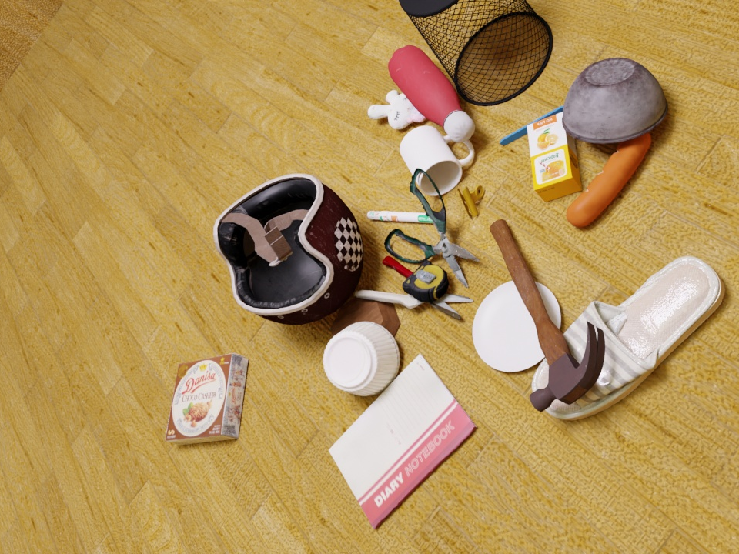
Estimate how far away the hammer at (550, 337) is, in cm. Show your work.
Edge pixels: (501, 219), (546, 408)
Actual size across the view ≈ 26.0 cm
Size in pixels = √((546 − 501)² + (408 − 219)²) = 194 px
Focal length ≈ 710 px
Depth = focal length × actual size / size in pixels = 710 × 26.0 / 194 = 95.2 cm
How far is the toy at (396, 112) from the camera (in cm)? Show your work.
Edge pixels: (391, 90), (421, 123)
Actual size across the view ≈ 8.0 cm
Size in pixels = √((421 − 391)² + (123 − 90)²) = 45 px
Depth = focal length × actual size / size in pixels = 710 × 8.0 / 45 = 126.2 cm
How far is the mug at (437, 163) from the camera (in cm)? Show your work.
Edge pixels: (399, 152), (474, 152)
Actual size across the view ≈ 12.2 cm
Size in pixels = 474 − 399 = 75 px
Depth = focal length × actual size / size in pixels = 710 × 12.2 / 75 = 115.5 cm
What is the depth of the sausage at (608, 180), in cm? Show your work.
Edge pixels: (649, 133), (573, 225)
Actual size across the view ≈ 16.5 cm
Size in pixels = √((649 − 573)² + (225 − 133)²) = 119 px
Depth = focal length × actual size / size in pixels = 710 × 16.5 / 119 = 98.4 cm
